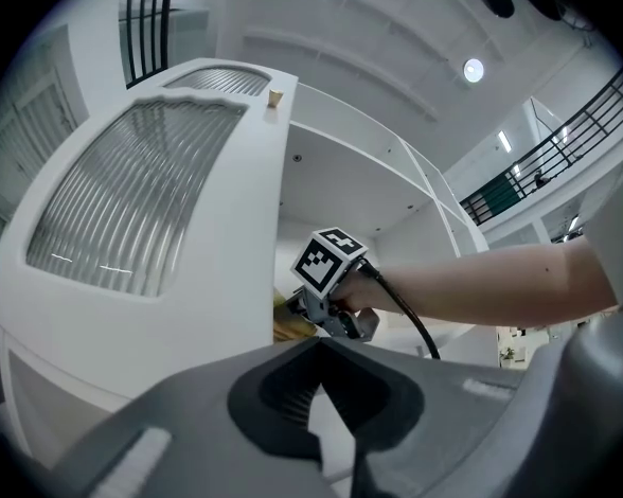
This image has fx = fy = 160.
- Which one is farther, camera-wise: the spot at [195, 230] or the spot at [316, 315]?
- The spot at [316, 315].
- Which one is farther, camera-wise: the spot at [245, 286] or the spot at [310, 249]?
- The spot at [310, 249].
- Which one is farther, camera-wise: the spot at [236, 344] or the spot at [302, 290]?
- The spot at [302, 290].
